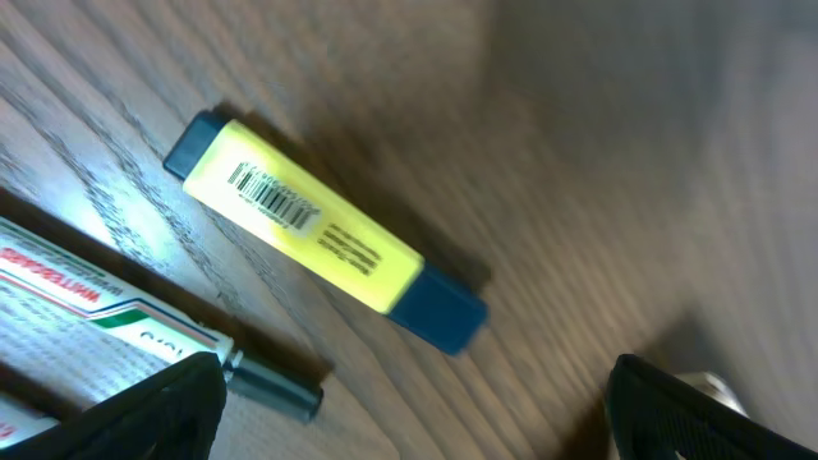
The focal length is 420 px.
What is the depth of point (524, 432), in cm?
19.1
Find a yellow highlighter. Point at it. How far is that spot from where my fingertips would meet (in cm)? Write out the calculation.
Where the fingertips would meet: pixel (407, 377), depth ≈ 9.5 cm
Yellow highlighter: pixel (243, 178), depth ≈ 12.0 cm
Ahead = object depth − fingertip depth = 12.0 − 9.5 = 2.5 cm
Right of the fingertips ≈ -4.8 cm
Down from the fingertips ≈ -4.9 cm
Straight-line distance = √(ahead² + right² + down²) = √(2.5² + (-4.8)² + (-4.9)²) = 7.3 cm
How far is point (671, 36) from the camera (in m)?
0.155
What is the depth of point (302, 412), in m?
0.147
